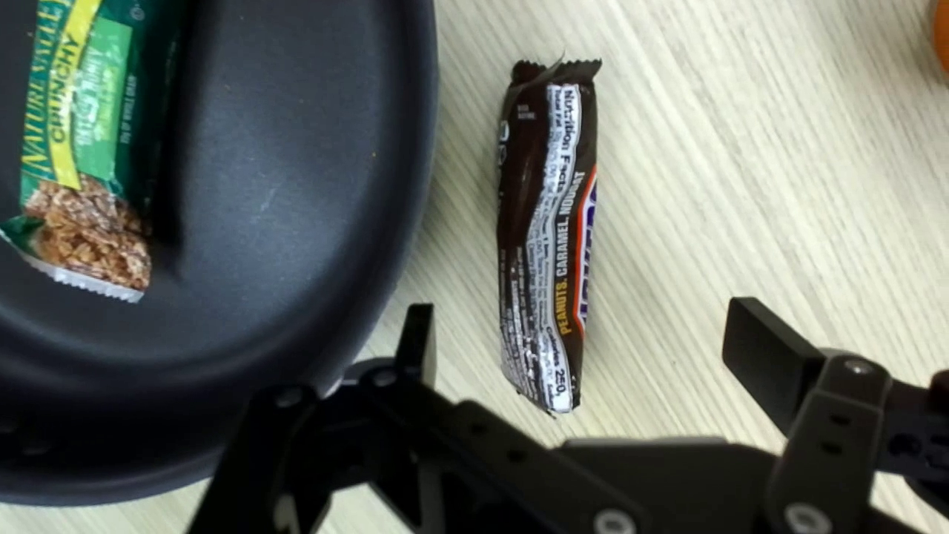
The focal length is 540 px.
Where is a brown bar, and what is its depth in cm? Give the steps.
Pixel: (546, 236)
Opposite edges: (540, 407), (551, 66)
Span in pixels = √((551 - 540)² + (407 - 66)²) = 341 px
Actual span ≈ 11.7 cm
Depth = focal length · actual span / span in pixels = 540 · 11.7 / 341 = 18.5 cm
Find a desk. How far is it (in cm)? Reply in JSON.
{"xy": [703, 185], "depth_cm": 19.9}
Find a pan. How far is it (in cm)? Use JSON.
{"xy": [296, 164], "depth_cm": 20.6}
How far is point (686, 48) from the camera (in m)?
0.188
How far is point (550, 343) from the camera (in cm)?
18.9
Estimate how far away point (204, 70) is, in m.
0.202
